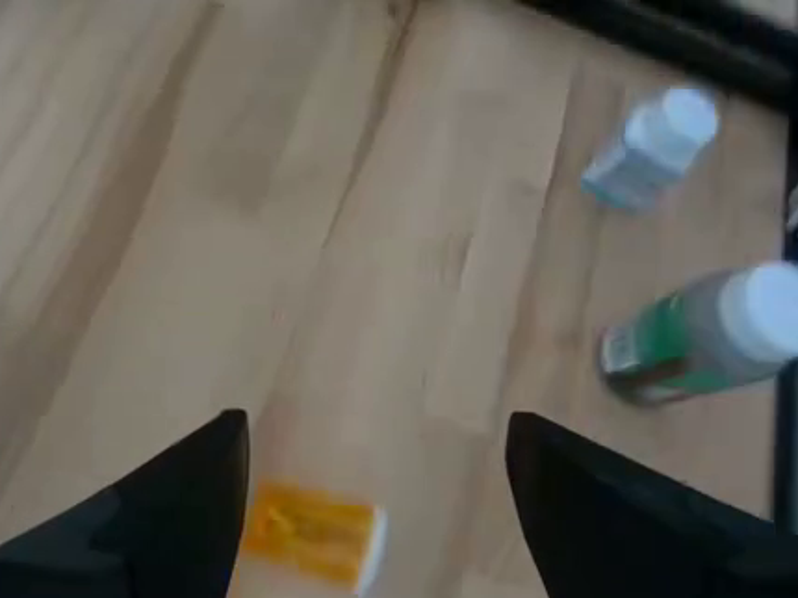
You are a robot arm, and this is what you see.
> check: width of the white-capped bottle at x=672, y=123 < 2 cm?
Nope.
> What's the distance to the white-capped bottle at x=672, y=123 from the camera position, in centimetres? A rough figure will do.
Roughly 37 cm.
